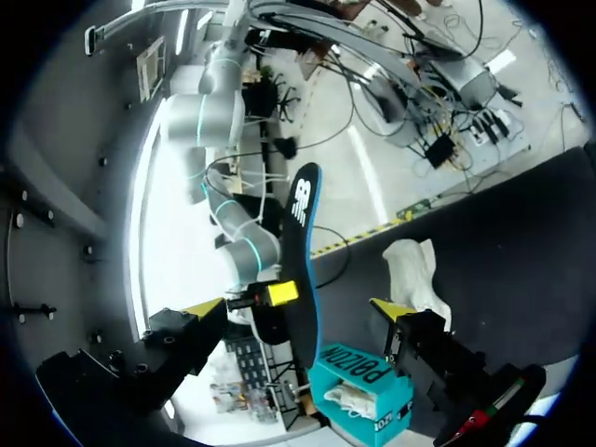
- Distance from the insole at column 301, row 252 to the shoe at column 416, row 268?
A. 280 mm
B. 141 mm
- A
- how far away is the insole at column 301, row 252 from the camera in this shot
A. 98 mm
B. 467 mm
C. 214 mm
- C
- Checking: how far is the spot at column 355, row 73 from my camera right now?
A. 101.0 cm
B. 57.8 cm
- A
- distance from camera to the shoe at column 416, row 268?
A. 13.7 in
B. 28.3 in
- A
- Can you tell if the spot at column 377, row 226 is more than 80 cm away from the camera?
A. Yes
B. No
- A
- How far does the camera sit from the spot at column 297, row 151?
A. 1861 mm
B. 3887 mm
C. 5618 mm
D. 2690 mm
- D
